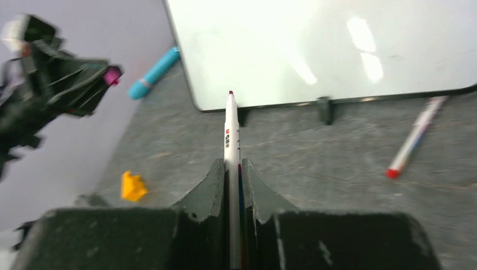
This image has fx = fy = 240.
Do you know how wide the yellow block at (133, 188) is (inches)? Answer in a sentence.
Edge to edge, the yellow block at (133, 188) spans 1.9 in.

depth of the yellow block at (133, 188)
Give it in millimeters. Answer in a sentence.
In camera coordinates, the yellow block at (133, 188) has a depth of 502 mm.

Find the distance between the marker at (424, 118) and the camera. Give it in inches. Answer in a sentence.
The distance between the lens and the marker at (424, 118) is 9.5 in.

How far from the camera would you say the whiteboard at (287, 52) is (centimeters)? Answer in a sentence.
Measured from the camera, the whiteboard at (287, 52) is 31.3 cm away.

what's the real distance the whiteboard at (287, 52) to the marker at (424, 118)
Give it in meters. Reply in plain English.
Straight-line distance, the whiteboard at (287, 52) to the marker at (424, 118): 0.169 m.

